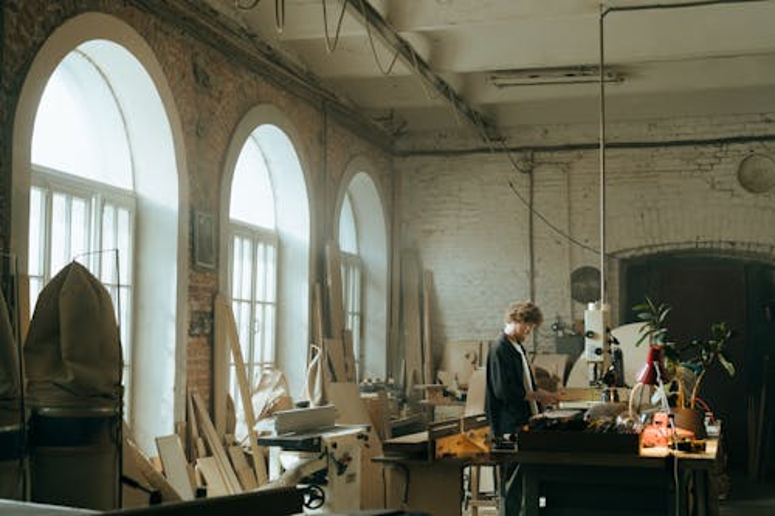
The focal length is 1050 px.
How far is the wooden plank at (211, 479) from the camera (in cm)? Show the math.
Opposite edges: (202, 457), (218, 496)
Actual size ≈ 28.4 cm
Size in pixels = √((218 − 202)² + (496 − 457)²) = 42 px
Distance = focal length × actual size ÷ size in pixels = 1050 × 28.4 ÷ 42 = 710.0 cm
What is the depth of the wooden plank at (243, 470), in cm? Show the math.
Opposite edges: (232, 445), (252, 489)
Actual size ≈ 35.5 cm
Size in pixels = √((252 − 232)² + (489 − 445)²) = 48 px
Distance = focal length × actual size ÷ size in pixels = 1050 × 35.5 ÷ 48 = 776.6 cm
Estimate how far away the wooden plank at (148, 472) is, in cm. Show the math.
Opposite edges: (124, 438), (179, 500)
Actual size ≈ 43.4 cm
Size in pixels = √((179 − 124)² + (500 − 438)²) = 83 px
Distance = focal length × actual size ÷ size in pixels = 1050 × 43.4 ÷ 83 = 549.0 cm
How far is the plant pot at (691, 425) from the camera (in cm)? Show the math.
Opposite edges: (673, 422), (704, 422)
Actual size ≈ 17.3 cm
Size in pixels = 704 − 673 = 31 px
Distance = focal length × actual size ÷ size in pixels = 1050 × 17.3 ÷ 31 = 586.0 cm
